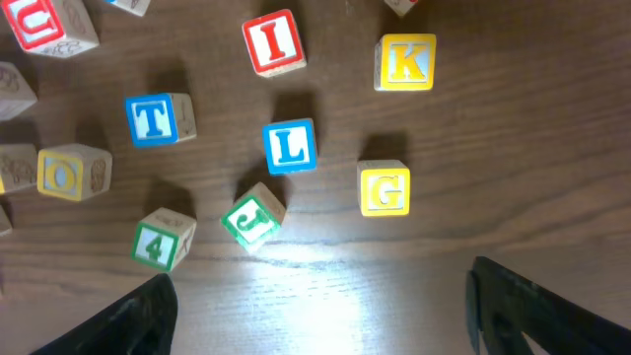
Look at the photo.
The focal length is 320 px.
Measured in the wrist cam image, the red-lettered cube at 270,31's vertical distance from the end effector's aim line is 7.1 cm up.
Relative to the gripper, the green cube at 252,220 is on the left.
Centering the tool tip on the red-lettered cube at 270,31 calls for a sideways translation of 2.5 cm left.
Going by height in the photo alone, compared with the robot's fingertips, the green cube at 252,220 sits higher.
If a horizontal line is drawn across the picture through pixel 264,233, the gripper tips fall below it.
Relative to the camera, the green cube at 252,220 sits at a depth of 20.9 cm.
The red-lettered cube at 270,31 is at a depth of 18.2 cm.
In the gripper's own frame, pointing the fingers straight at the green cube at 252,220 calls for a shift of 4.0 cm left and 4.2 cm down.
